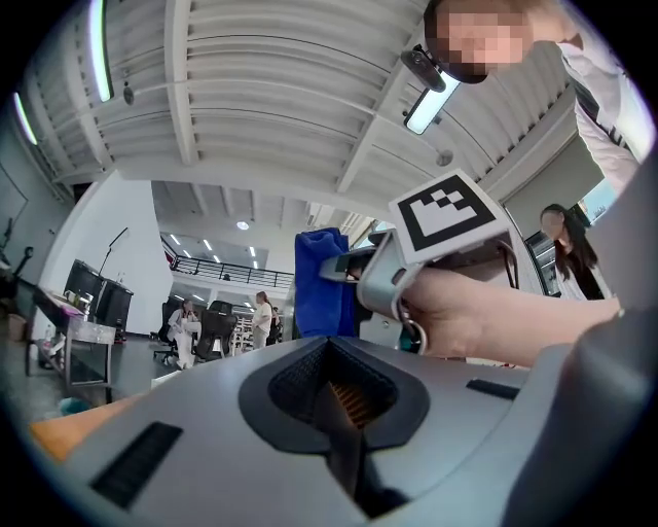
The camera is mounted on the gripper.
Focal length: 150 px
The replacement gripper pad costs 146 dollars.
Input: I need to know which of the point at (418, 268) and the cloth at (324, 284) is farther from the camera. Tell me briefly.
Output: The farther one is the cloth at (324, 284).
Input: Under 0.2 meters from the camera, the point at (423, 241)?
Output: yes
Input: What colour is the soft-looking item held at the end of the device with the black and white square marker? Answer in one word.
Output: Blue
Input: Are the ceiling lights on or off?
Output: The ceiling lights are on.
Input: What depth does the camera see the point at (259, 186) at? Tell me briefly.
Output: It's roughly 1.680 meters from the lens.
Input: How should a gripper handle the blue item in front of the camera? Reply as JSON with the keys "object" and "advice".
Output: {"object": "blue item", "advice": "Grip it gently but firmly, and keep clear of the person's hand beside it."}
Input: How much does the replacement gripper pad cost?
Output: 146 dollars
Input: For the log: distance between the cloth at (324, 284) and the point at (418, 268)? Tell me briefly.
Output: approx 0.107 meters
